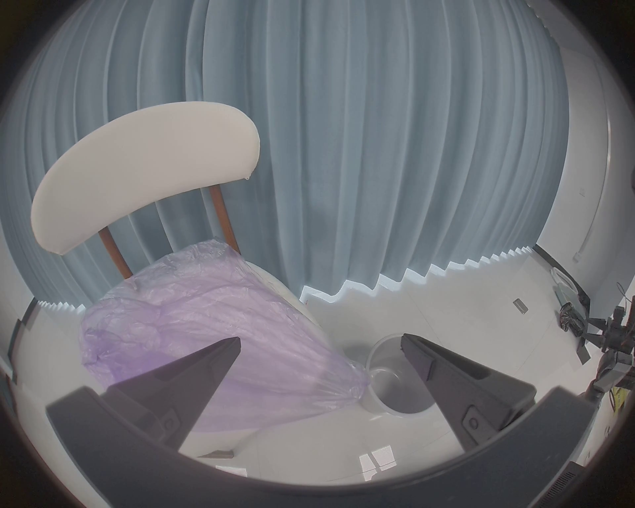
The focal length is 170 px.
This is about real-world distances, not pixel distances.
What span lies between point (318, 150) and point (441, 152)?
44.4 centimetres

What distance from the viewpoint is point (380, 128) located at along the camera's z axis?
1.504 feet

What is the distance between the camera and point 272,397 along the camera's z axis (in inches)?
5.53

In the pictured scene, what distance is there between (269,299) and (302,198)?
424 millimetres

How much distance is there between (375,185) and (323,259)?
0.343 meters

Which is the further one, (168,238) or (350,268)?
(350,268)

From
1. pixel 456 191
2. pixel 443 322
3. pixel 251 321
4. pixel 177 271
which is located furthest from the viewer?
pixel 443 322

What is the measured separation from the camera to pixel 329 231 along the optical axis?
60.1 centimetres

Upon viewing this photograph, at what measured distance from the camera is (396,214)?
2.281 ft

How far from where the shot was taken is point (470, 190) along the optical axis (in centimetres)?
65.2

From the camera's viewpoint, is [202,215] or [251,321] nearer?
[251,321]

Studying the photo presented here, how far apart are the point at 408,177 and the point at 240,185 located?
61.3 centimetres

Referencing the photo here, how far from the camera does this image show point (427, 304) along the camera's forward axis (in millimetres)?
825

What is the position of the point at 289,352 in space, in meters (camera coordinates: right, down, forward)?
(-0.035, 0.122, 0.194)

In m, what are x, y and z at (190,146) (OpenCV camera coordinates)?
(-0.237, -0.201, 0.237)

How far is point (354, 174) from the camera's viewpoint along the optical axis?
0.567 m

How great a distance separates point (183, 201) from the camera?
0.443 m

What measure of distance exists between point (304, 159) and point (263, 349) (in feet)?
1.746

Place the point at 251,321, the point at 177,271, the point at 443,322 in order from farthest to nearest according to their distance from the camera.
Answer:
1. the point at 443,322
2. the point at 177,271
3. the point at 251,321

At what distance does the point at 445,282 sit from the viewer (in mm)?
956

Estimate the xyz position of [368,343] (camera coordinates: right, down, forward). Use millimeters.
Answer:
(218, 380, 661)

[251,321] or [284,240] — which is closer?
[251,321]

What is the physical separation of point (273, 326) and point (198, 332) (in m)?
0.119
